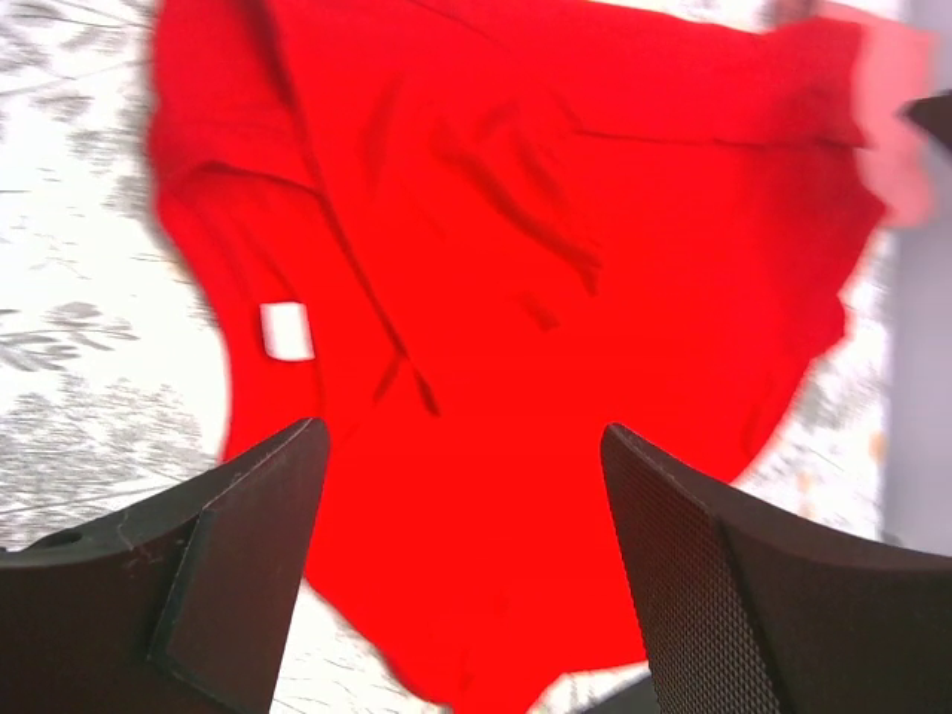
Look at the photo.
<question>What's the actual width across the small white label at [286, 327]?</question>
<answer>Best guess: 20 mm.</answer>
